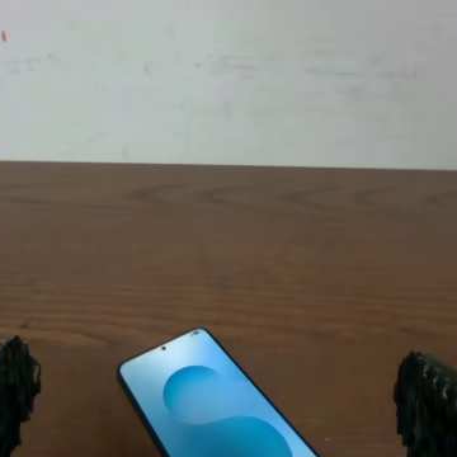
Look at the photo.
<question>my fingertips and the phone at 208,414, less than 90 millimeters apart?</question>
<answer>no</answer>
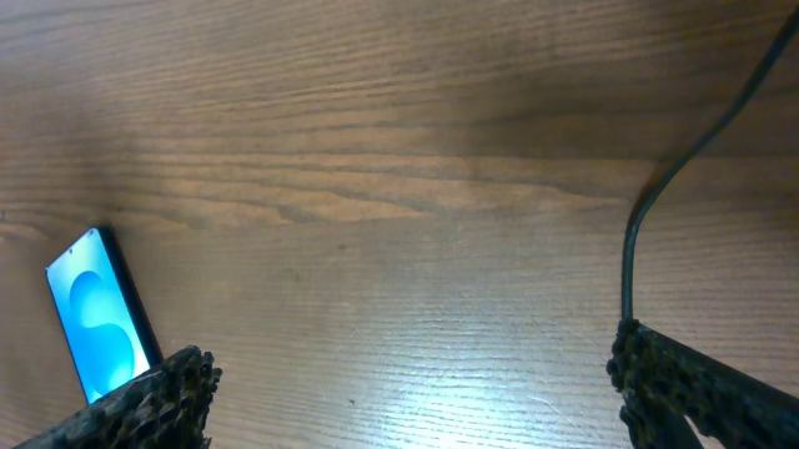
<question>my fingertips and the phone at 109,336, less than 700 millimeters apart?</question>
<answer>yes</answer>
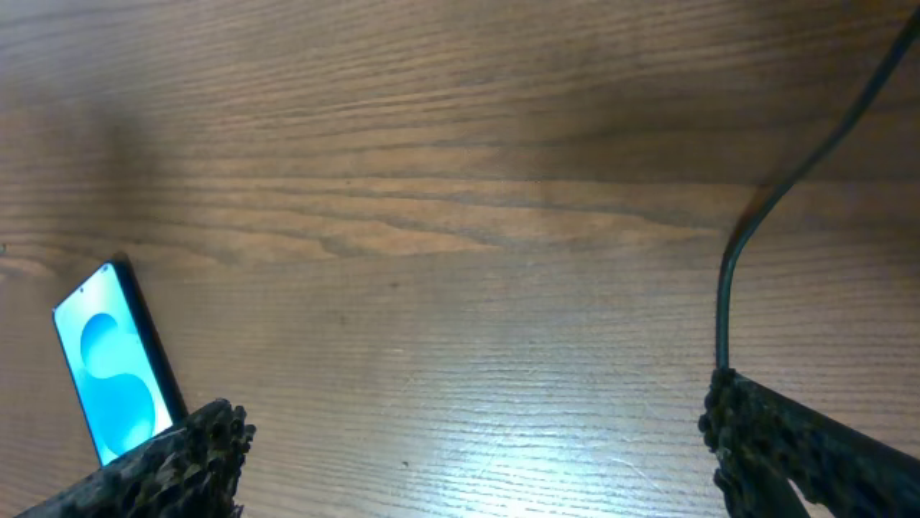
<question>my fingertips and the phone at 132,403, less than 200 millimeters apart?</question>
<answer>no</answer>
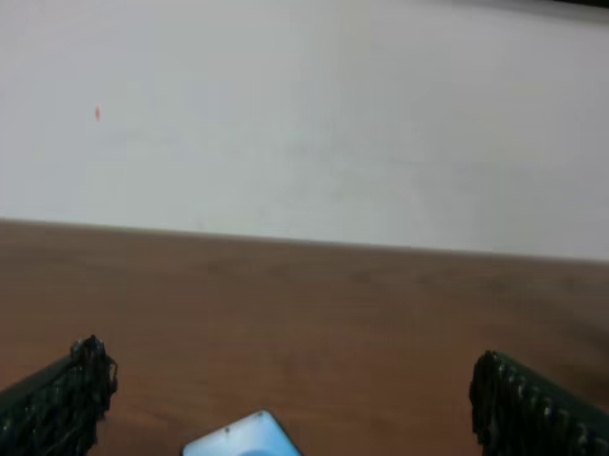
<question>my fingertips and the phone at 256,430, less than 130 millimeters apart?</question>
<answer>no</answer>
